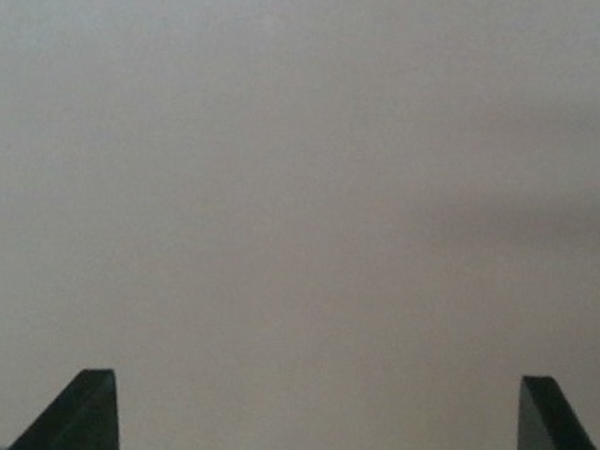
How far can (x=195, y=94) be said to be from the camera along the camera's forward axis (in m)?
0.612

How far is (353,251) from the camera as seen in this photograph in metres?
0.641

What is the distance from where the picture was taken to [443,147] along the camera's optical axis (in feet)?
1.979

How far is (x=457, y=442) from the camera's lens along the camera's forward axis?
69.1 centimetres

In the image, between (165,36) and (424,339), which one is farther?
(424,339)

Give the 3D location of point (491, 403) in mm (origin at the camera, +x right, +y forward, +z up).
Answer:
(188, 674, -174)

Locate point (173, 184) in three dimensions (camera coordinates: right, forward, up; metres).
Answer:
(-0.114, 0.639, 0.038)

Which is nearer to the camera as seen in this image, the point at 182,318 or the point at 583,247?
the point at 583,247

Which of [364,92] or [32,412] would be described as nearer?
[364,92]

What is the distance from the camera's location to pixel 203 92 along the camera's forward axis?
24.04 inches

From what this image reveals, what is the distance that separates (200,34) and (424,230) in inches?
10.52

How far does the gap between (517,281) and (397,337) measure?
126 millimetres

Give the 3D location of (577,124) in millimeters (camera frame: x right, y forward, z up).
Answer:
(248, 585, 89)

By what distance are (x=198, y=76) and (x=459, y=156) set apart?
244 mm

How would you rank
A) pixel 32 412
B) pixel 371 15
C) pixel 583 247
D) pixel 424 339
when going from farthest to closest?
pixel 32 412 → pixel 424 339 → pixel 583 247 → pixel 371 15

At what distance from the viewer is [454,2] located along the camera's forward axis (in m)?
0.565

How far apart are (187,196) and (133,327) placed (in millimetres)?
143

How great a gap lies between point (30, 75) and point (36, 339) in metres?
0.257

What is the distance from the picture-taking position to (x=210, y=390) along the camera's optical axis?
27.51 inches

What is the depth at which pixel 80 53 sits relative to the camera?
0.611 m

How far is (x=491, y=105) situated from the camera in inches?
23.14

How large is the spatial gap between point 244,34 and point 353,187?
168mm

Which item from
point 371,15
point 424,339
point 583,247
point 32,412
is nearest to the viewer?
point 371,15
